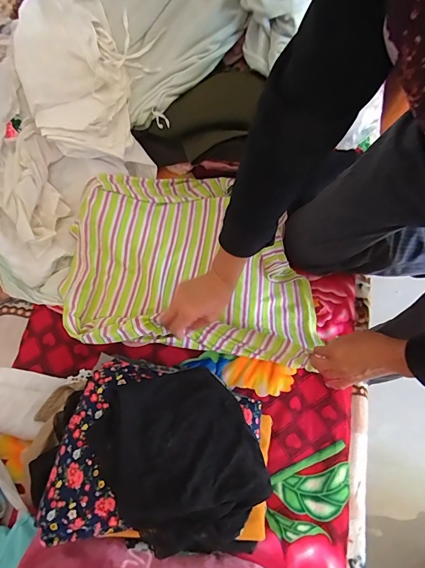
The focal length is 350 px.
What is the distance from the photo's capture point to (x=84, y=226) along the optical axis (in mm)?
690

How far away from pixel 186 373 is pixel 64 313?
0.998 feet

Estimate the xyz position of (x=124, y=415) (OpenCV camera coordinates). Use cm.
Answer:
(-10.2, 15.2, 38.7)

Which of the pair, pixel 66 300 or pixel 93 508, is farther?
pixel 66 300

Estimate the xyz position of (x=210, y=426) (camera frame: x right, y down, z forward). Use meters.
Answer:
(-0.002, 0.176, 0.414)

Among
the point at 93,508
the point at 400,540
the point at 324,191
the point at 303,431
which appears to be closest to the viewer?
the point at 93,508

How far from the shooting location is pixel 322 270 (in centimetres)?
76.2

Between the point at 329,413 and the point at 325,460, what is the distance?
8.1cm

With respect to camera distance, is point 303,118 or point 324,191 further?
point 324,191

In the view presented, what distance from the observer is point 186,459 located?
38.3 cm

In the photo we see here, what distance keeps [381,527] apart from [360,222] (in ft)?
4.01

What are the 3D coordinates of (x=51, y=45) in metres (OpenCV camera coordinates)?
(-0.322, -0.468, 0.722)

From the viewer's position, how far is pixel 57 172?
0.73 meters

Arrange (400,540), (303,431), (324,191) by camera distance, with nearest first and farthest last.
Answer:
(303,431), (324,191), (400,540)

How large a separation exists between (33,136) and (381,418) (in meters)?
1.21

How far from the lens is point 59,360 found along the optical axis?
616 mm

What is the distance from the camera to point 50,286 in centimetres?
68.4

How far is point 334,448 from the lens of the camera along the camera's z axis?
602 millimetres

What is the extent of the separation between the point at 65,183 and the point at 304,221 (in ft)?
1.60

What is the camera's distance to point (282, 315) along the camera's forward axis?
0.69 m

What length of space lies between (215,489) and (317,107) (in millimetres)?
412

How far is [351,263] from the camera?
2.430 ft

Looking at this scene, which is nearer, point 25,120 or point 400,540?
point 25,120
